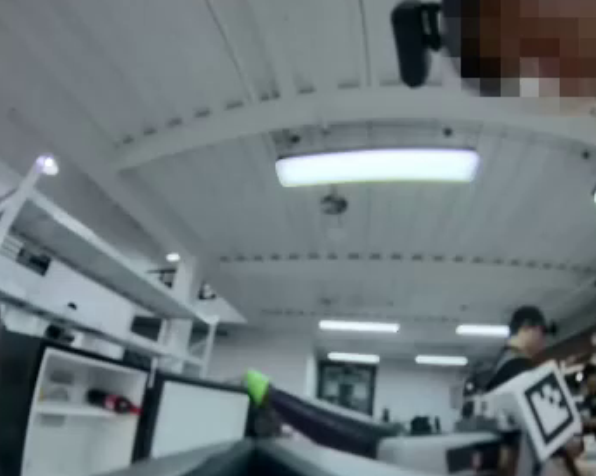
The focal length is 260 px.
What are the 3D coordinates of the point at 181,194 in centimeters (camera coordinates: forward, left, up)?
(239.4, 109.5, 45.5)

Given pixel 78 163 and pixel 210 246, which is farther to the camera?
pixel 210 246

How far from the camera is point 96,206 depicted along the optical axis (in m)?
4.335

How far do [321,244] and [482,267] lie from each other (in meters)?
1.905

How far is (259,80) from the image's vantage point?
1.544 metres

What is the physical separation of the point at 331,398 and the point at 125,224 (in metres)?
6.386

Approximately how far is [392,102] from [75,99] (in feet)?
6.841

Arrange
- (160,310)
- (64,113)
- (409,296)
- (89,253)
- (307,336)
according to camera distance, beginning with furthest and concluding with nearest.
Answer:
1. (307,336)
2. (409,296)
3. (160,310)
4. (64,113)
5. (89,253)

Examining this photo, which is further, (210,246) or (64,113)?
(210,246)

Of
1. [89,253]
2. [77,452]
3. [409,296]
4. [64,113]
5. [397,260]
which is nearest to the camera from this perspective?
[77,452]

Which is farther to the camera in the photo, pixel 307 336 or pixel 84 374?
pixel 307 336

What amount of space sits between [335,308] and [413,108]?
356.3 cm

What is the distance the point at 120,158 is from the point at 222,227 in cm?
126.1

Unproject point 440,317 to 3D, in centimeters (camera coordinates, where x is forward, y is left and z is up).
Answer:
(423.9, -253.1, -125.6)

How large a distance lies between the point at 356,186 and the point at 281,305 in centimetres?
295.8

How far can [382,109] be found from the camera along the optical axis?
4.777 feet

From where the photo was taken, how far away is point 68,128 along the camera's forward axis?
1.471m

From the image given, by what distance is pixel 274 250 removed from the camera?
3.093 metres

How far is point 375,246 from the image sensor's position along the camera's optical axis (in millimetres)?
2877

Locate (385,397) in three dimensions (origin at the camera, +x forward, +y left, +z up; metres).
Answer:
(5.622, -2.331, -3.791)

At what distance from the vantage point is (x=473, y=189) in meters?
2.054

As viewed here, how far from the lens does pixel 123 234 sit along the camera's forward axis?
4.901m

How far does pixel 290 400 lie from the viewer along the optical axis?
19.8cm
